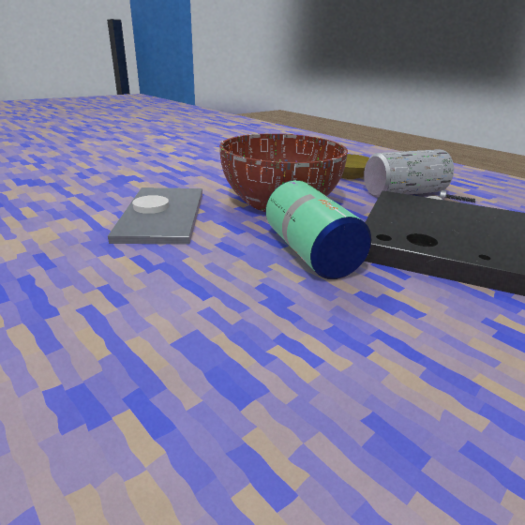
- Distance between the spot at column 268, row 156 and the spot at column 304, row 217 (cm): 27 cm
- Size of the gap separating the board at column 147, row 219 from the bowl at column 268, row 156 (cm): 5 cm
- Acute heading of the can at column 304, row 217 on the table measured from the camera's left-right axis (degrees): 69°
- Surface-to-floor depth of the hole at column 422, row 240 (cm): 1 cm
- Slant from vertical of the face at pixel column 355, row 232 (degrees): 0°
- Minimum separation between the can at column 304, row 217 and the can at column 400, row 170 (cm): 16 cm
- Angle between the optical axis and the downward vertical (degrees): 61°
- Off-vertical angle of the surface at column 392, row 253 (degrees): 1°
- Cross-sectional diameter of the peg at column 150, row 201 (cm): 5 cm
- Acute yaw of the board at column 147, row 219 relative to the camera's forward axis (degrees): 4°
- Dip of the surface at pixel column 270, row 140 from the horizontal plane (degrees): 87°
